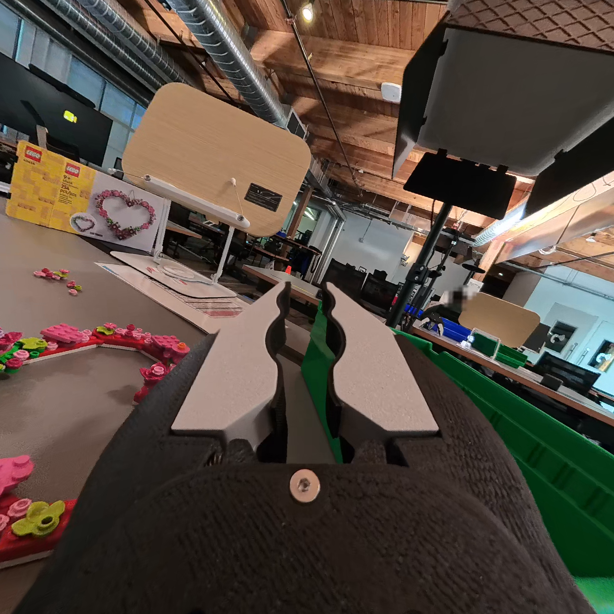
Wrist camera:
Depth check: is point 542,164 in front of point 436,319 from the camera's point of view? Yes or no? yes
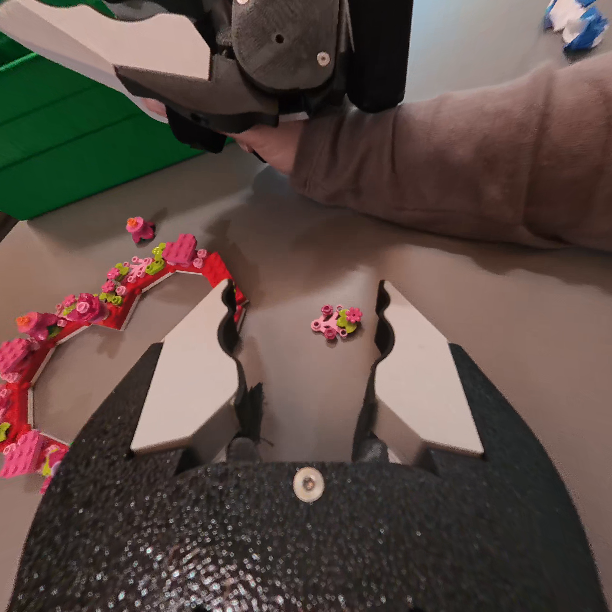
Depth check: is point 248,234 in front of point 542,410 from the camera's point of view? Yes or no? no
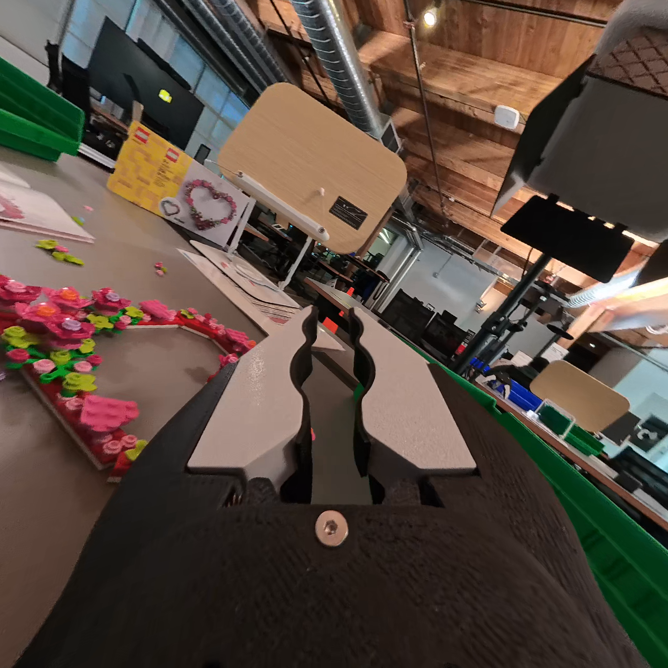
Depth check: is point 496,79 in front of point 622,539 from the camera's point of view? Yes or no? no
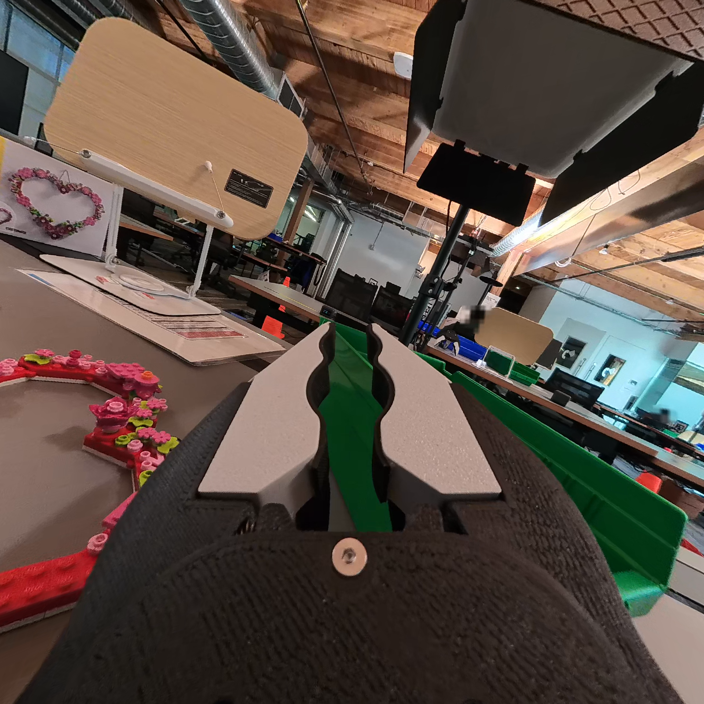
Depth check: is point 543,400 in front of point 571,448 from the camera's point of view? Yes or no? no
